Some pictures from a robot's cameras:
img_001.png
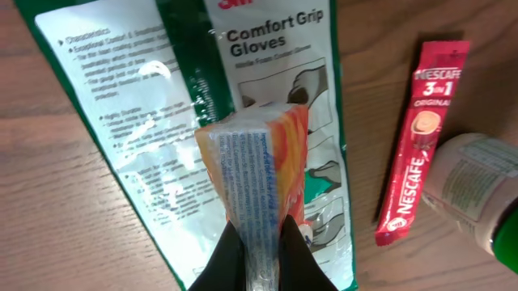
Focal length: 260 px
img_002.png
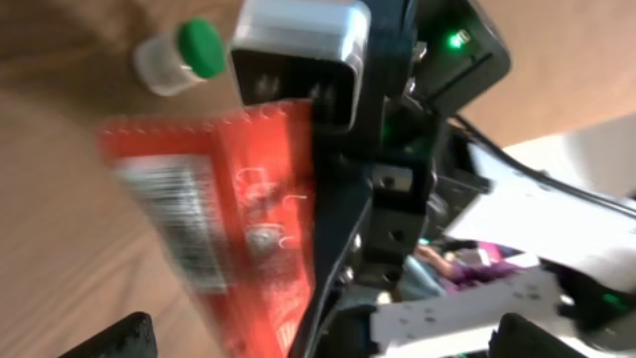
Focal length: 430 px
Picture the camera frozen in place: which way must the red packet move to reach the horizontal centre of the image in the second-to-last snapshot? Left.
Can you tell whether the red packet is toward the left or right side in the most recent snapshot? Left.
